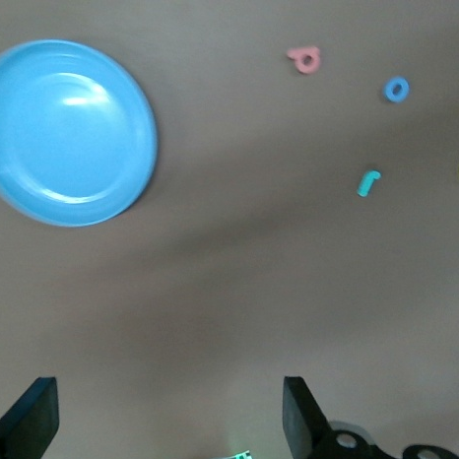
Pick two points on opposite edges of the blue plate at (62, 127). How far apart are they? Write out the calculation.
Actual size ≈ 19.7 cm
Edge pixels: (62, 40), (62, 225)
Size in pixels = 225 - 40 = 185 px
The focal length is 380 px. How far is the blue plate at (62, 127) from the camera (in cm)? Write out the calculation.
Distance from the camera = focal length × actual size / size in pixels = 380 × 19.7 / 185 = 40.5 cm
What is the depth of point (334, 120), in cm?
43.5
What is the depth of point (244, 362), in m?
0.55
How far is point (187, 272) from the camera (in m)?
0.50
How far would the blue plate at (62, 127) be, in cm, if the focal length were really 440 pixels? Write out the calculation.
Distance from the camera = focal length × actual size / size in pixels = 440 × 19.7 / 185 = 46.9 cm
